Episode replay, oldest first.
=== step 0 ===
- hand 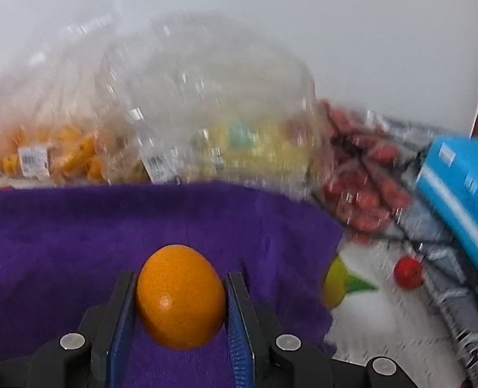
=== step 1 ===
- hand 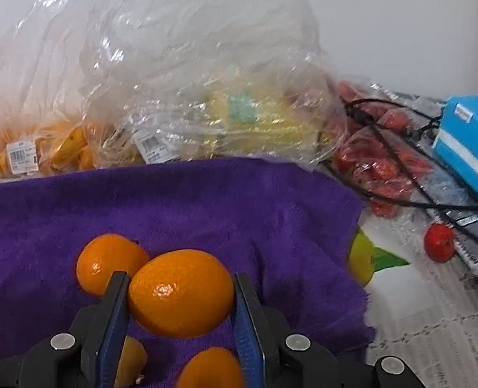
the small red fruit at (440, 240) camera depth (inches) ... 7.7
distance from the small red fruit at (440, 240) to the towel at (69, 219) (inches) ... 11.5
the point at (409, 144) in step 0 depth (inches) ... 13.5
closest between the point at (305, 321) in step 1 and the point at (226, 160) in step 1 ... point at (305, 321) in step 1
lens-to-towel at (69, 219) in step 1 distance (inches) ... 9.7
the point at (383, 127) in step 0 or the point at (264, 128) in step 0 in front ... point at (264, 128) in step 0
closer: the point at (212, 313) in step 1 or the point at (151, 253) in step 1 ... point at (212, 313) in step 1
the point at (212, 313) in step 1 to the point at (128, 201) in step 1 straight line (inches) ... 6.8
